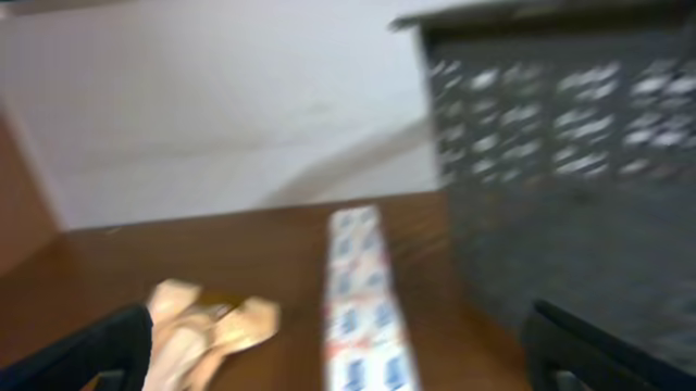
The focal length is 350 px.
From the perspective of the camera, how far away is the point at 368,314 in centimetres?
27.7

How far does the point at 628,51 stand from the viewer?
6.34 inches

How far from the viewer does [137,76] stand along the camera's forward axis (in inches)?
22.13

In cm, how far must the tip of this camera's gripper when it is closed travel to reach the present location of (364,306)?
20.0

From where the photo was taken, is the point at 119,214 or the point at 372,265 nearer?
the point at 372,265

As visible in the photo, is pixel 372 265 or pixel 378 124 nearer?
pixel 372 265

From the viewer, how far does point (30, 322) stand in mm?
430

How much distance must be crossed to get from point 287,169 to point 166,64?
0.25m

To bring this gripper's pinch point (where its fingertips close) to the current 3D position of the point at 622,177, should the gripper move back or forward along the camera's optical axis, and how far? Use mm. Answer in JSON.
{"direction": "forward", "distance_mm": 89}

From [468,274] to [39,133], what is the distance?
0.72 metres

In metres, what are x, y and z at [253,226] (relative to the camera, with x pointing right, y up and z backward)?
(-0.161, -0.051, -0.599)

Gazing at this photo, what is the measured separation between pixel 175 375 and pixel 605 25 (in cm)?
37.7

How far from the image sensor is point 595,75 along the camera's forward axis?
0.18 meters

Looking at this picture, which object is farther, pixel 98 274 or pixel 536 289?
pixel 98 274

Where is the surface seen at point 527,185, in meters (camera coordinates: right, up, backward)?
(0.122, 0.008, -0.240)

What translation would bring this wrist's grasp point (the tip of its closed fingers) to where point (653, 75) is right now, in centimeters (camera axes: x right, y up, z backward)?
(13.7, 8.8, -6.1)

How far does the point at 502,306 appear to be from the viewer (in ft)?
1.04

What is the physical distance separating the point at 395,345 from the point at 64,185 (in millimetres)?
687

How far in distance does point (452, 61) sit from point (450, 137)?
0.06 metres

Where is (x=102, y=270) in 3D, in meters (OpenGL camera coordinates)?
(-0.367, -0.111, -0.522)

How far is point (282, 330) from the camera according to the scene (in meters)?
0.37

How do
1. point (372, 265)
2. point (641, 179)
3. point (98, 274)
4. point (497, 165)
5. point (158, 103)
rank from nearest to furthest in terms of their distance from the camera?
point (641, 179) < point (497, 165) < point (372, 265) < point (98, 274) < point (158, 103)

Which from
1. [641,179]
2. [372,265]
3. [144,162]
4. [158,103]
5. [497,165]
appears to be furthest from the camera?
[144,162]

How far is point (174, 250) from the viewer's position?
55.1cm

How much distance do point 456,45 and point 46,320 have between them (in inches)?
21.55

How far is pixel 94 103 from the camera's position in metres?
0.58

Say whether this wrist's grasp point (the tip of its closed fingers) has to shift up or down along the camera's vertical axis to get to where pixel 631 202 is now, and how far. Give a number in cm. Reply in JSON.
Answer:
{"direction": "up", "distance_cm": 3.0}
